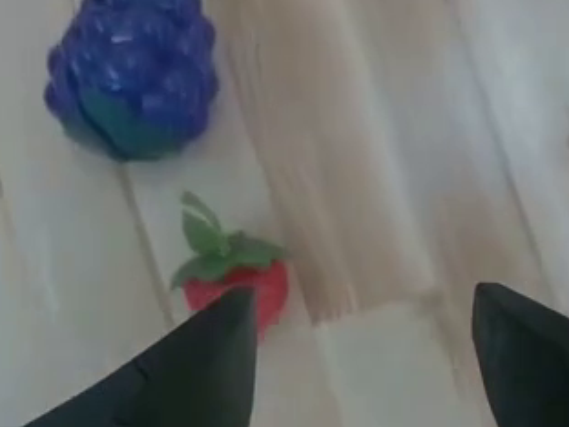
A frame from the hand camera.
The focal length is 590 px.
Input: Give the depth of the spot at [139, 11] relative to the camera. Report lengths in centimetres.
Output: 16.4
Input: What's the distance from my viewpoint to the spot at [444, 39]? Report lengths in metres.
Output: 0.198
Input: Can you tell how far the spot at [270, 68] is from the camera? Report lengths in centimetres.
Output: 20.2
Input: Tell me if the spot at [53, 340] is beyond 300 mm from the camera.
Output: No
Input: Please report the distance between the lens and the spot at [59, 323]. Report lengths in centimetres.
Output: 20.6
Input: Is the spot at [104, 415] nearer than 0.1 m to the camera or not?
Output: Yes
